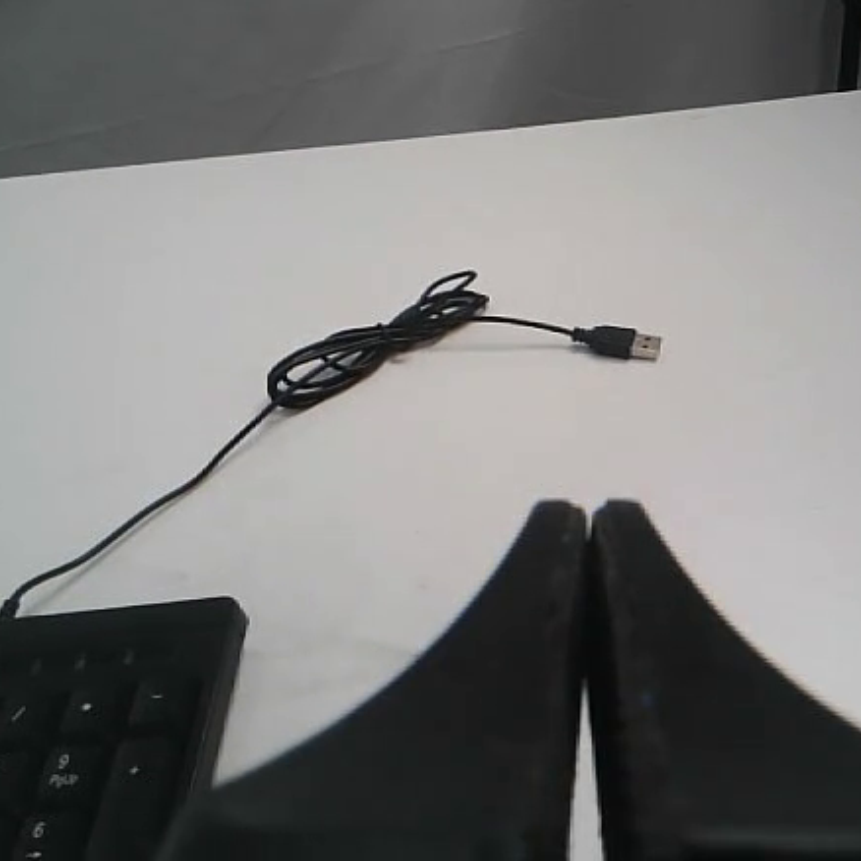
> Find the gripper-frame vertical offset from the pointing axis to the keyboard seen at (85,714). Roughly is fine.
down 11cm
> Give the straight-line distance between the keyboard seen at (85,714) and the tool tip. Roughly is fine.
21cm
